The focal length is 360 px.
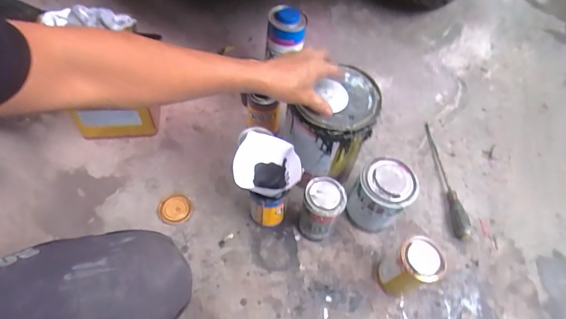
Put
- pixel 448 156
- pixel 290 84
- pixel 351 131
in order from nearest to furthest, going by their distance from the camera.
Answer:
pixel 290 84, pixel 351 131, pixel 448 156

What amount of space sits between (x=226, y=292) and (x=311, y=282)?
15.6 cm

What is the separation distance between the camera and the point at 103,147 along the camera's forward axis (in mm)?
791

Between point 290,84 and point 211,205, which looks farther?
point 211,205

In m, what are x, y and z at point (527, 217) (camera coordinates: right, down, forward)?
(0.521, 0.124, 0.760)

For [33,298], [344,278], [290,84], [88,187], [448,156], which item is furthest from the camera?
[448,156]

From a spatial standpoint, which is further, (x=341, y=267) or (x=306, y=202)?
(x=341, y=267)

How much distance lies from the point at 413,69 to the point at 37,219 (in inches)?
37.51

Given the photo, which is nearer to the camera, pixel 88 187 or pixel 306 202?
pixel 306 202

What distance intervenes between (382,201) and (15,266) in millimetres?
523

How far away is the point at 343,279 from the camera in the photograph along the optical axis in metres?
0.668

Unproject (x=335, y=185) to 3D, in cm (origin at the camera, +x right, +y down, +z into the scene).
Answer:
(9.2, 4.7, 63.0)

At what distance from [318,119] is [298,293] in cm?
31.6

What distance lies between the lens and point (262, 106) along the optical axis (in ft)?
2.379

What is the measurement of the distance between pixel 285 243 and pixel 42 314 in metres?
0.416

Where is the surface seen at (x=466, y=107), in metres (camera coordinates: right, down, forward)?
(0.469, -0.132, 0.911)

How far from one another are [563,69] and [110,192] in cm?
123.2

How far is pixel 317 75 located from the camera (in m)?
0.537

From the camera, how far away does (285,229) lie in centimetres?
71.4

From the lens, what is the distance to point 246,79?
47.0 cm

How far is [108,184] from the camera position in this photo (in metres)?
0.741

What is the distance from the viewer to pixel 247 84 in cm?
47.5

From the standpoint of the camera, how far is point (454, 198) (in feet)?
2.475
